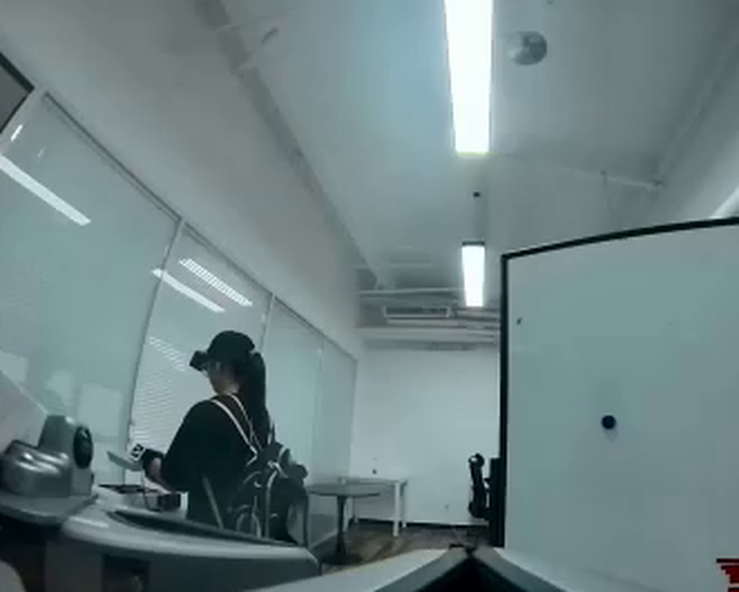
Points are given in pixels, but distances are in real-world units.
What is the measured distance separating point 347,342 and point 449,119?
2799mm

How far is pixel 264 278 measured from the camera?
9.698 feet

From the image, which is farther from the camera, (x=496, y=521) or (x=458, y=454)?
(x=458, y=454)

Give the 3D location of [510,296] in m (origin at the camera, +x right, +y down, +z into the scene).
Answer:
(0.368, -0.011, 0.856)

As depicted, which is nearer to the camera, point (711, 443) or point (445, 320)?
point (711, 443)

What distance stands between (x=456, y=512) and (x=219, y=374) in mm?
3607

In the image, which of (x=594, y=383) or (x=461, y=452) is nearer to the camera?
(x=594, y=383)

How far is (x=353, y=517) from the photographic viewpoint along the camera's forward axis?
12.392 feet

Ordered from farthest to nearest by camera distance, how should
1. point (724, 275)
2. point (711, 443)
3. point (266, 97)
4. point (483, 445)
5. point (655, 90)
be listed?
point (483, 445), point (266, 97), point (655, 90), point (724, 275), point (711, 443)

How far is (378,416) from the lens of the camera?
430.2cm

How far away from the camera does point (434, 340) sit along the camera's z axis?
15.543 feet

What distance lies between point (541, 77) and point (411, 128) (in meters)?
0.986

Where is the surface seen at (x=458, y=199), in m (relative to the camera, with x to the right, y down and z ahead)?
(0.757, -0.878, 3.000)

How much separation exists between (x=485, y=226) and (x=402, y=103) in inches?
54.62

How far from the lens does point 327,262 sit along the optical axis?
13.004 ft

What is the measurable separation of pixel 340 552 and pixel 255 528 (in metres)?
2.397

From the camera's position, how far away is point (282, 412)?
2.993 m

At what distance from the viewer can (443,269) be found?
397.7 centimetres

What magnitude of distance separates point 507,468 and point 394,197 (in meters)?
2.856

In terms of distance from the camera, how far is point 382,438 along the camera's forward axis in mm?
4145

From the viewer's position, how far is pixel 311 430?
336.6 centimetres

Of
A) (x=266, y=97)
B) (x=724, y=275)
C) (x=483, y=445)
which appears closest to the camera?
(x=724, y=275)

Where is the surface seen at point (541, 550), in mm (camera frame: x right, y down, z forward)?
(354, 555, 534)
